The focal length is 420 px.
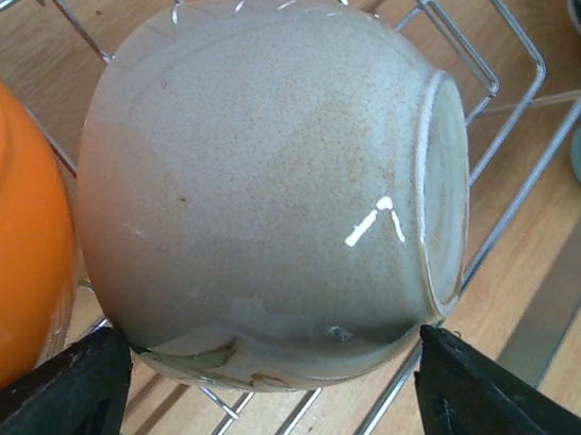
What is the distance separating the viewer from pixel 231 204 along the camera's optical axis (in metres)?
0.081

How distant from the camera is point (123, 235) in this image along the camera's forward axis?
85 mm

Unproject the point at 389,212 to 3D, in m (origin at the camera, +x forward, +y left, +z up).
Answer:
(0.085, -0.020, 0.001)

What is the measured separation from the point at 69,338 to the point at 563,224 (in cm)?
29.9

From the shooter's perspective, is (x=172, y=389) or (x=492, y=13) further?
(x=492, y=13)

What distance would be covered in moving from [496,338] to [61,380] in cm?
24.8

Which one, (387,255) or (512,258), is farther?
(512,258)

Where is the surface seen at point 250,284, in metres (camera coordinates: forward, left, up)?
(0.082, 0.008, -0.013)

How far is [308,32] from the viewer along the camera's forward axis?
0.089 m

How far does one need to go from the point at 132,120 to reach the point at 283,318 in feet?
0.169

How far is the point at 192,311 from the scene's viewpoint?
0.278ft

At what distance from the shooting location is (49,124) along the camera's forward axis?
169mm

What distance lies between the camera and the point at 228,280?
82mm

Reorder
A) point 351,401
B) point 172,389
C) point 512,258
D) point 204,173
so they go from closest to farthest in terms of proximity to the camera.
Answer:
point 204,173
point 172,389
point 351,401
point 512,258

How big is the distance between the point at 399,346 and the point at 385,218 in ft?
0.098

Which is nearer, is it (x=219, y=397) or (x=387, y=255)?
(x=387, y=255)

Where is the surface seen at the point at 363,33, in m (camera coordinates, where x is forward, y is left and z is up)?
(0.093, -0.016, 0.041)

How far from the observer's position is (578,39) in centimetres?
31.2

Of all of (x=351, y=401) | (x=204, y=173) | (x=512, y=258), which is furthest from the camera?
(x=512, y=258)

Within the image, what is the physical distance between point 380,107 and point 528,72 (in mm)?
259

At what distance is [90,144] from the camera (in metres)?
0.088

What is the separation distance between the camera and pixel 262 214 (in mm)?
81
